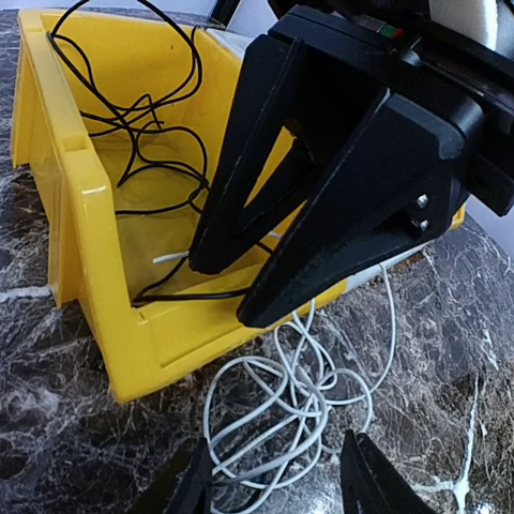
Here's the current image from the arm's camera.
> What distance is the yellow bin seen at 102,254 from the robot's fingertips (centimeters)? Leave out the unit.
7.1
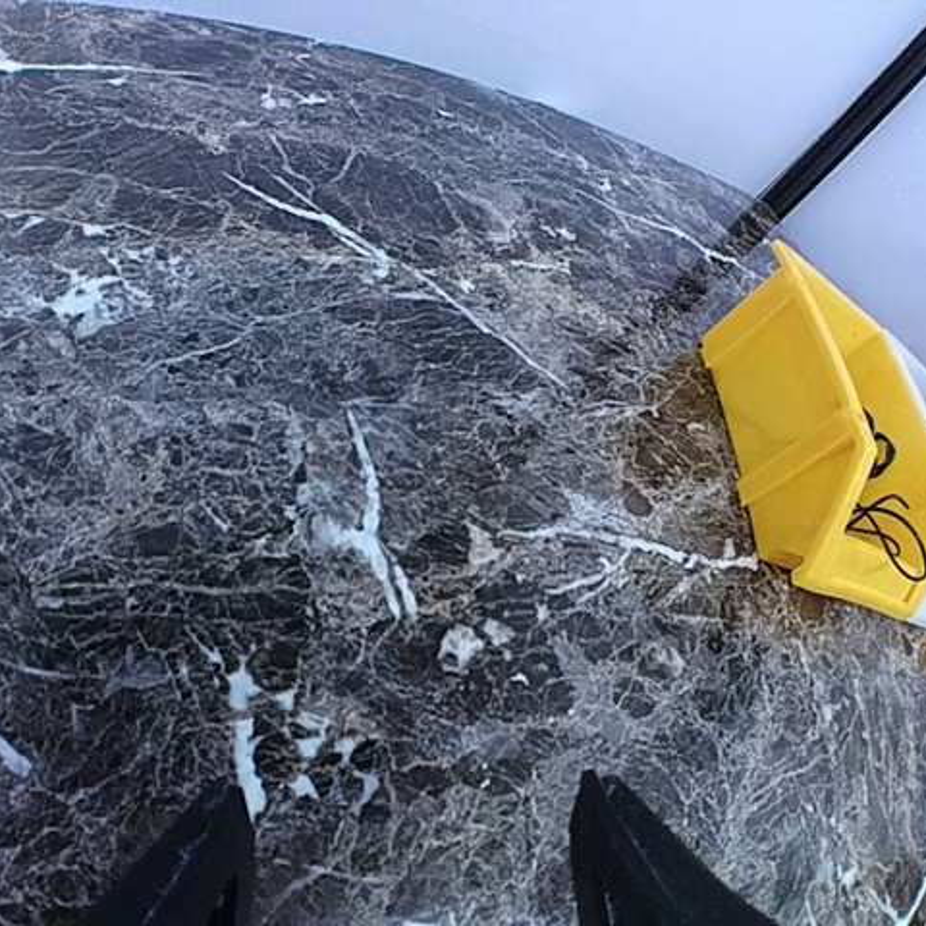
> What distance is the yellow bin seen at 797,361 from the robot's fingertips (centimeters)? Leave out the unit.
28.9
